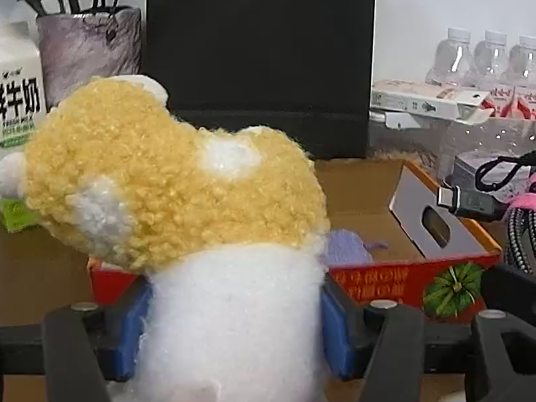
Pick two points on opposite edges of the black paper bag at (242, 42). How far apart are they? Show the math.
Actual size ~ 25.0 cm
Endpoints: (146, 38), (371, 48)
Size in the image = sqrt((371 - 146)**2 + (48 - 38)**2) = 225 px
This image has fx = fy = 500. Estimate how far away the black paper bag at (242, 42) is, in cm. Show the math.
Depth = focal length * actual size / size in the image = 500 * 25.0 / 225 = 55.6 cm
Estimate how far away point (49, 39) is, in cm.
51.9
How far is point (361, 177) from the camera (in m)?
0.580
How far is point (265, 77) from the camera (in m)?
0.550
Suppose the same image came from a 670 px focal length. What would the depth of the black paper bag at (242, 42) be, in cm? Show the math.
Depth = focal length * actual size / size in the image = 670 * 25.0 / 225 = 74.4 cm
